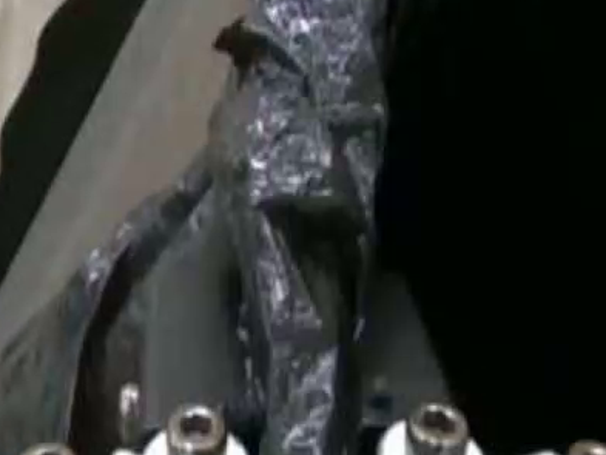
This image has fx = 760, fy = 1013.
lens-to-surface at (204, 293) distance (cm) = 10.9
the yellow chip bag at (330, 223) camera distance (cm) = not visible
the crinkled black bag at (299, 167) depth (cm) = 10.7
